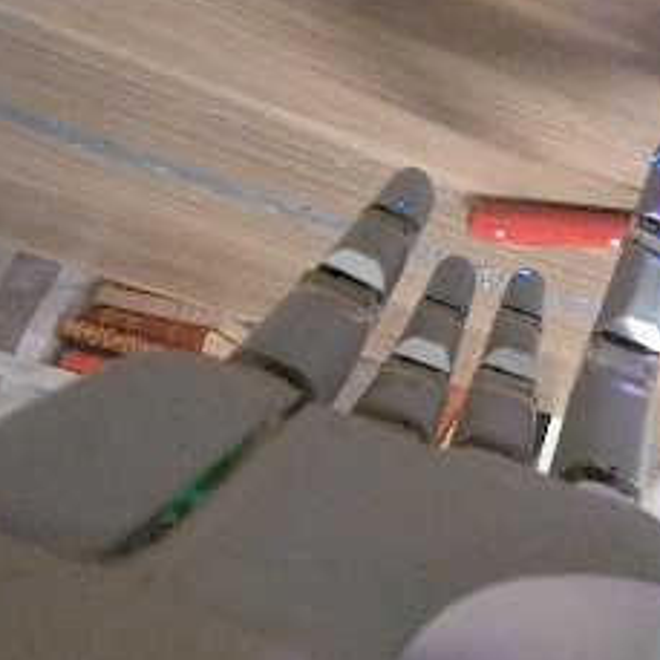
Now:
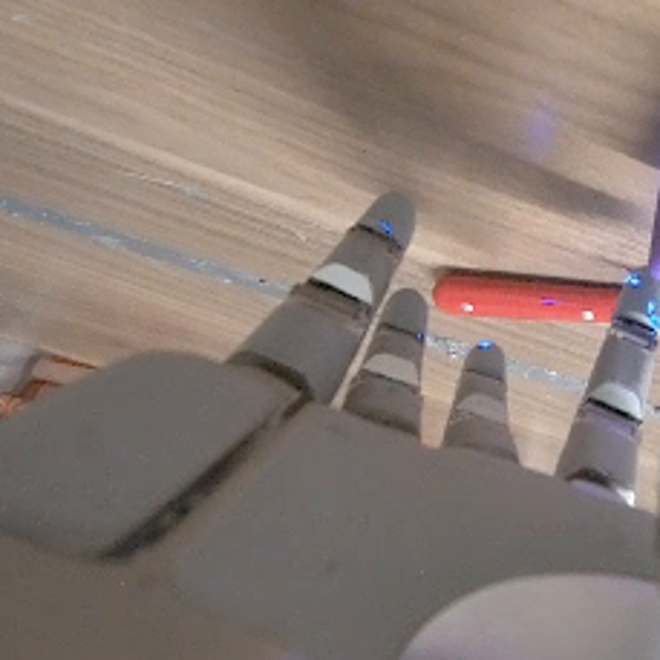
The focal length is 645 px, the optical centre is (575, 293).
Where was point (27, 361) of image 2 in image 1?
[89, 286]
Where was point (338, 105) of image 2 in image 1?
[373, 33]
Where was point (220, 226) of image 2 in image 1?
[264, 155]
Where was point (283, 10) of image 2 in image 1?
out of view
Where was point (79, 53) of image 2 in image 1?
out of view
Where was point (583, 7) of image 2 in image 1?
out of view
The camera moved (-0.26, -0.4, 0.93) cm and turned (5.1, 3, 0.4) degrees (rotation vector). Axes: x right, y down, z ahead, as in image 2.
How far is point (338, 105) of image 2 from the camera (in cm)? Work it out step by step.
In image 1: (373, 33)
Lens distortion: small, but non-square pixels can throw off triangulation
Estimated depth: about 19.5 cm
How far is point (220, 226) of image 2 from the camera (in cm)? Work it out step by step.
In image 1: (264, 155)
Lens distortion: small, but non-square pixels can throw off triangulation
Estimated depth: about 27.1 cm
